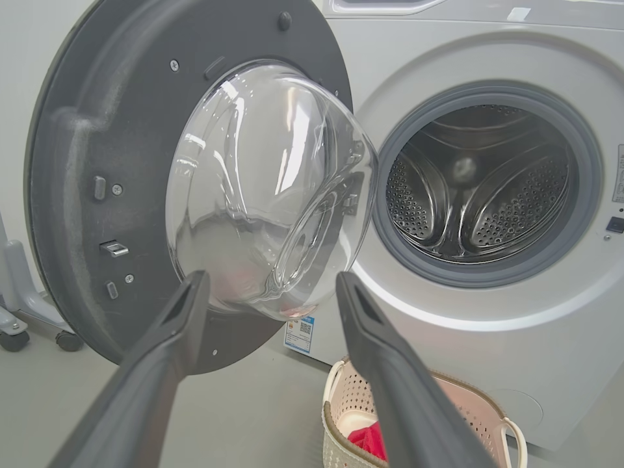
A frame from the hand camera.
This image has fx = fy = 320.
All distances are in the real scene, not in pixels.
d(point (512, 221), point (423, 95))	23 centimeters.
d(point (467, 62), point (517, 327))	40 centimeters.
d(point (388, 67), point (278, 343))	57 centimeters.
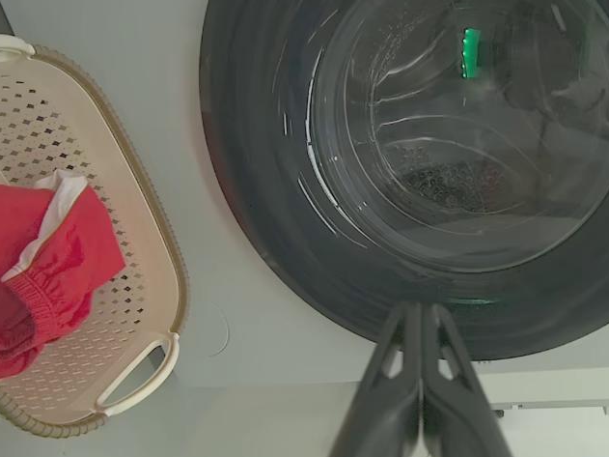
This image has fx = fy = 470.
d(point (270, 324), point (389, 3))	35 centimeters.
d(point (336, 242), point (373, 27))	19 centimeters.
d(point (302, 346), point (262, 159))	22 centimeters.
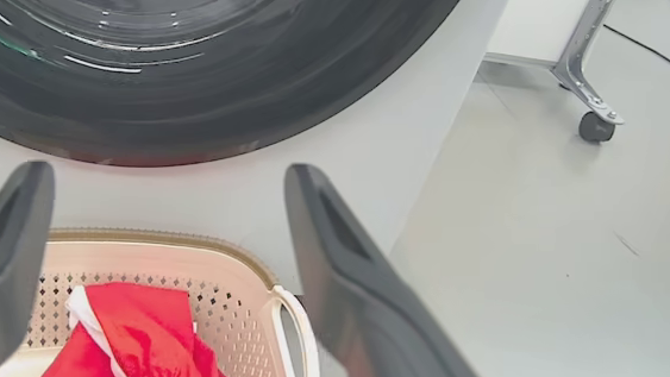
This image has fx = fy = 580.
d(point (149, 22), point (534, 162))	87 centimeters.
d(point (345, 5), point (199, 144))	14 centimeters.
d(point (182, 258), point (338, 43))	21 centimeters.
